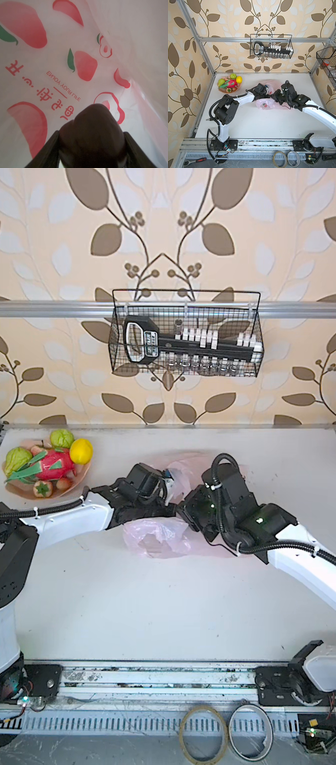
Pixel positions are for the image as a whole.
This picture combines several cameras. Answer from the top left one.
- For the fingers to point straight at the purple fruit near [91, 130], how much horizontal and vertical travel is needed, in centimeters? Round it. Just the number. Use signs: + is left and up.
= (0, 2)
